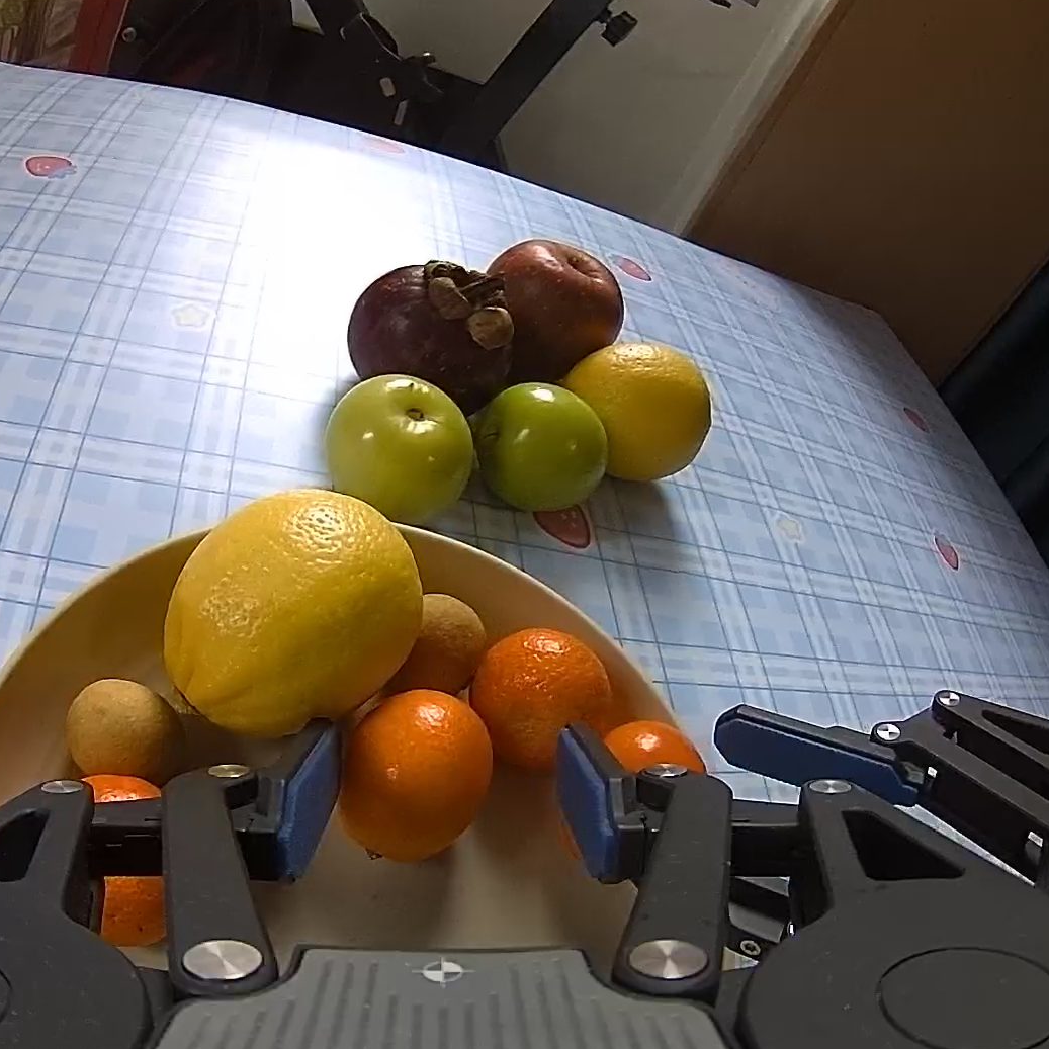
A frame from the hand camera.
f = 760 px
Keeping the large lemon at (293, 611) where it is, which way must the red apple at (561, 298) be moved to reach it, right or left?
left
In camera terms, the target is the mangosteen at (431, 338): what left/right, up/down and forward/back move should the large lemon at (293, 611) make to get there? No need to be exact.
right 3 centimetres; up 8 centimetres; forward 9 centimetres
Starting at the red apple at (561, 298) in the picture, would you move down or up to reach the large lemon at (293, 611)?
down
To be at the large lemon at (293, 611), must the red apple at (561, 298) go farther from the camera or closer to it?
closer
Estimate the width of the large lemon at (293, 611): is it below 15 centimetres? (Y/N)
Y
